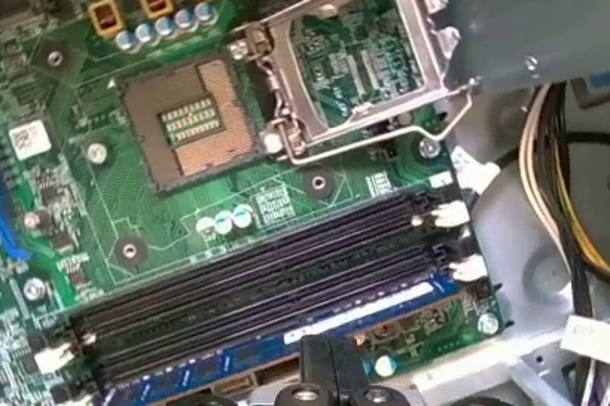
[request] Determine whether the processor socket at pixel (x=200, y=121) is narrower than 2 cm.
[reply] No
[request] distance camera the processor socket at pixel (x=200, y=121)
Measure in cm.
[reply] Estimated at 21.5 cm.
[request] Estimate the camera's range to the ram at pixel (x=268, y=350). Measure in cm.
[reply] Around 20.3 cm.
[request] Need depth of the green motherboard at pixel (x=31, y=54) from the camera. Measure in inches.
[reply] 8.3 in from the camera.
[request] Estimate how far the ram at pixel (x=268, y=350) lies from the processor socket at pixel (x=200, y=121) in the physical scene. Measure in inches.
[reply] ~3.4 in
